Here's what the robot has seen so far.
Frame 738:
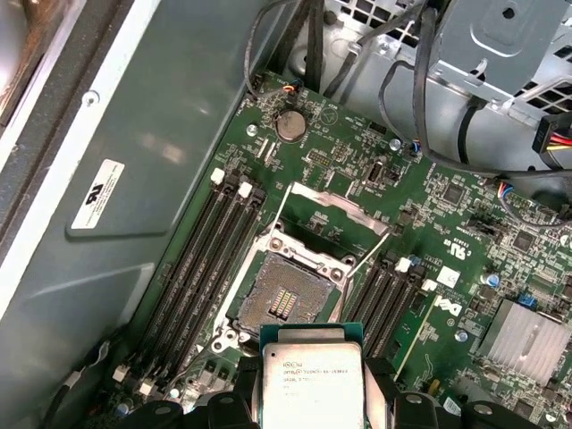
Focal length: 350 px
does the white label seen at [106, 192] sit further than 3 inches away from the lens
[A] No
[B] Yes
B
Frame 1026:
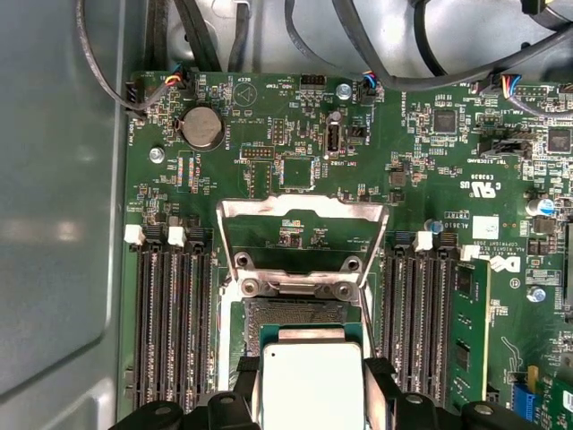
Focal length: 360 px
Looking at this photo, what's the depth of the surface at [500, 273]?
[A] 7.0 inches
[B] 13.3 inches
A
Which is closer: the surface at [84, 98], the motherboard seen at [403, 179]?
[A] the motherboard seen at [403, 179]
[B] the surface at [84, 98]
B
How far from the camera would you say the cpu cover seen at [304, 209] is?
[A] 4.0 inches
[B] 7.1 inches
B
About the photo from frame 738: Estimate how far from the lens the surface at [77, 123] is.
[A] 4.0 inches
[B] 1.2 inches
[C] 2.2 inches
A
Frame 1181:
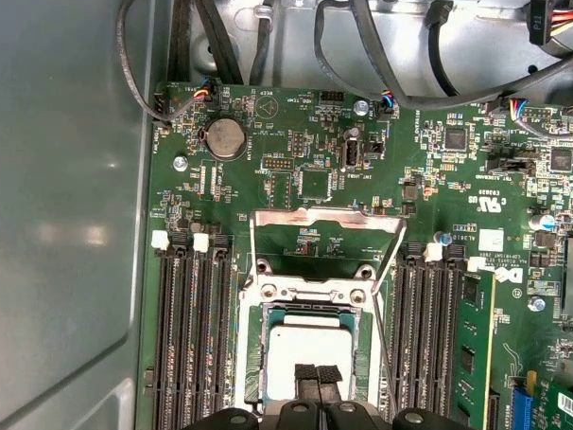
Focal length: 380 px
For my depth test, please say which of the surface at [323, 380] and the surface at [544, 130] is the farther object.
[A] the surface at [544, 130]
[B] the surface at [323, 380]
A
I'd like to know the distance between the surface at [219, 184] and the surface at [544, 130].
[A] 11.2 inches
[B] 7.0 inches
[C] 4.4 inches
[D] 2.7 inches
B
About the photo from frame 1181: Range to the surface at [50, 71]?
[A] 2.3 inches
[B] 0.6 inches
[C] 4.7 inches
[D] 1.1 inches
C
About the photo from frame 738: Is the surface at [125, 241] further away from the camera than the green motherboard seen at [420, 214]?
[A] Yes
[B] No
B
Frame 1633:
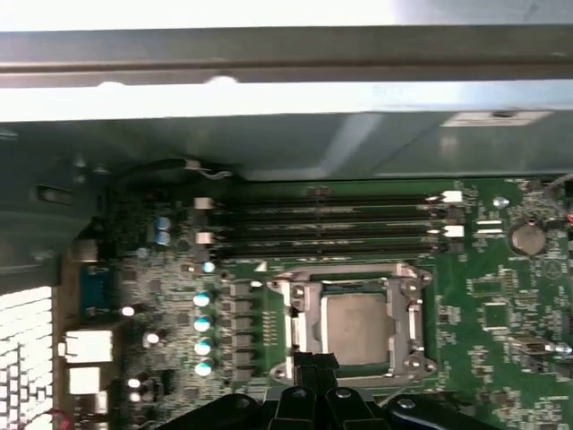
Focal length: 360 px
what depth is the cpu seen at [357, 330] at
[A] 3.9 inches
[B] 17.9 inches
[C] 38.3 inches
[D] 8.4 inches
D
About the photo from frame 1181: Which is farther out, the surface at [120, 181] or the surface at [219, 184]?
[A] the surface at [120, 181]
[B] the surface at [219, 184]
B
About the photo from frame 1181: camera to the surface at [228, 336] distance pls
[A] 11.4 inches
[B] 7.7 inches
B
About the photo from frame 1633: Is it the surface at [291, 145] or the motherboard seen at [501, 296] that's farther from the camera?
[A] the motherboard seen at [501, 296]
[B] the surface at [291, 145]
A
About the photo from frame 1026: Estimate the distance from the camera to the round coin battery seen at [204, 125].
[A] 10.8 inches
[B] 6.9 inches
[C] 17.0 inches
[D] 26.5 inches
B
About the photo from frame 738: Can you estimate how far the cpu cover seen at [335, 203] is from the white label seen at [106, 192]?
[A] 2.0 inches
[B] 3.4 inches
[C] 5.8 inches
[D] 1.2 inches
C
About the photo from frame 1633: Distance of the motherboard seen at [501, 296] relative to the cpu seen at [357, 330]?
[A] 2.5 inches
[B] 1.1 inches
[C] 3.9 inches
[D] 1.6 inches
C
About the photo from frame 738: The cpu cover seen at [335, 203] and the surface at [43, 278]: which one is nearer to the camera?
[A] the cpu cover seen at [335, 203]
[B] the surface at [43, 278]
B
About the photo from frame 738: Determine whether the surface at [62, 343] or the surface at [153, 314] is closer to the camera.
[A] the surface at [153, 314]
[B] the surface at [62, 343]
B
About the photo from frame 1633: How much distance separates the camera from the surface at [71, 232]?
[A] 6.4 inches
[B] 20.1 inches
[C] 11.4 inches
A
